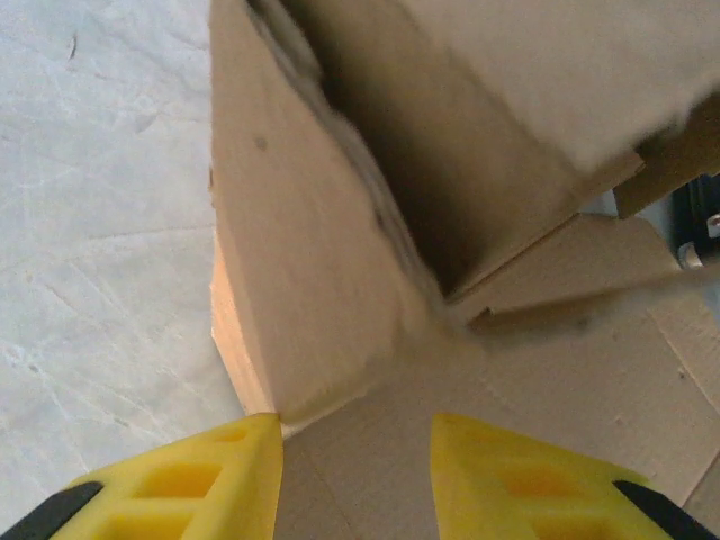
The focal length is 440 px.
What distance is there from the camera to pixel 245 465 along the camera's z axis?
0.069 metres

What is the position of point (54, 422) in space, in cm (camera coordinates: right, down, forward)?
(-9.4, 4.8, 13.8)

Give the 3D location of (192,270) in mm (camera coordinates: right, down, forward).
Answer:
(-60, 0, 166)

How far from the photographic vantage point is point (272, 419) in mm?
88

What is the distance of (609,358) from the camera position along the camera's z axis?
209 mm

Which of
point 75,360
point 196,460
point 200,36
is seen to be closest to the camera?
point 196,460

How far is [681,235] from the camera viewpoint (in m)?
0.252

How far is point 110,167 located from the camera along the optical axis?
0.168 metres

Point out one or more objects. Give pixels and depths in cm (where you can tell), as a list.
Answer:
- upright side wall (304, 259)
- flat cardboard panel (540, 371): 19.8 cm

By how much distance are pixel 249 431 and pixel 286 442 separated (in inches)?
3.45

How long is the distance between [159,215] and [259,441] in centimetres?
11.9

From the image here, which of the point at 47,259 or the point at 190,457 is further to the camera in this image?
the point at 47,259

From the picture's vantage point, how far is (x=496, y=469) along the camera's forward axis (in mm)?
68

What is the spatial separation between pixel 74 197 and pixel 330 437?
12.9cm

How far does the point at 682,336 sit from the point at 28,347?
29.1 centimetres

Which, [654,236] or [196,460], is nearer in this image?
[196,460]

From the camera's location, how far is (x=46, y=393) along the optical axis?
140 mm

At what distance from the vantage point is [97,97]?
0.572ft
